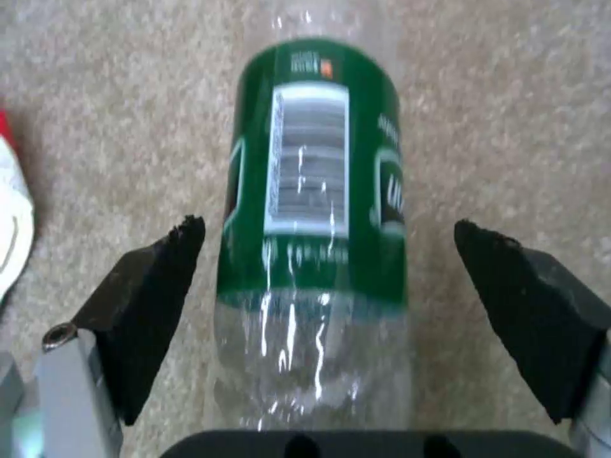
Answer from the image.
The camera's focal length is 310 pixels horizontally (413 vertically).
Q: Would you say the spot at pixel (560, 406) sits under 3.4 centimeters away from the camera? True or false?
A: false
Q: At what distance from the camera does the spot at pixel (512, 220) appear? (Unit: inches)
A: 5.1 inches
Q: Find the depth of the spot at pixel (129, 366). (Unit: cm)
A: 7.6 centimeters
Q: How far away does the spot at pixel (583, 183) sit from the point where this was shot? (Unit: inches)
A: 5.1 inches
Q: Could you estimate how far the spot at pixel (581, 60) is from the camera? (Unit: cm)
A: 14.9 centimeters
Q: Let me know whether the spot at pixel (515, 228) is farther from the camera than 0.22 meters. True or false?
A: false
